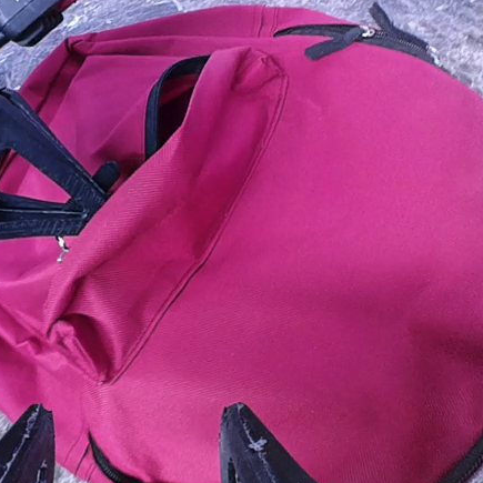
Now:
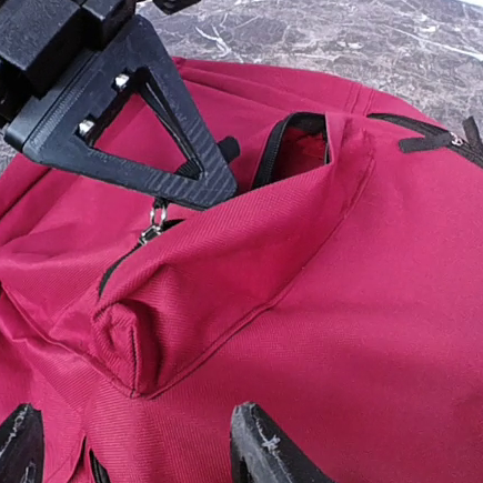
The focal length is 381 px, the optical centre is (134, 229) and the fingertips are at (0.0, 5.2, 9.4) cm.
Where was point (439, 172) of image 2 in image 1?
[353, 70]
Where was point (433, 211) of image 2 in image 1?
[353, 111]
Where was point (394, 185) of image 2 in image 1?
[310, 97]
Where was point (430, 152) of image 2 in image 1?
[340, 52]
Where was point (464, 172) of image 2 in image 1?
[380, 61]
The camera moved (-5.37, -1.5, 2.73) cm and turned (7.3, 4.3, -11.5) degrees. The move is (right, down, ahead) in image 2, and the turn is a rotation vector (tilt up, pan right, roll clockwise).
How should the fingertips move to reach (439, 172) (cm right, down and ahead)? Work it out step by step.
In image 1: (353, 70)
Lens distortion: too large to triangulate
Depth by eye ≈ 18.4 cm
Right of the camera ≈ 19.1 cm
Down from the camera ≈ -3.6 cm
Offset = (right, down, depth) - fingertips = (19.1, -3.6, 18.4) - (0.0, 5.2, 9.4) = (19.1, -8.8, 9.0) cm
Between the fingers? no
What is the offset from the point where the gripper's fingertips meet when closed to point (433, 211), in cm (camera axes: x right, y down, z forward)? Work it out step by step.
In image 1: (353, 111)
Lens distortion: too large to triangulate
Depth by eye ≈ 17.3 cm
Right of the camera ≈ 17.3 cm
Down from the camera ≈ -1.0 cm
Offset = (right, down, depth) - fingertips = (17.3, -1.0, 17.3) - (0.0, 5.2, 9.4) = (17.3, -6.2, 7.9) cm
Between the fingers? no
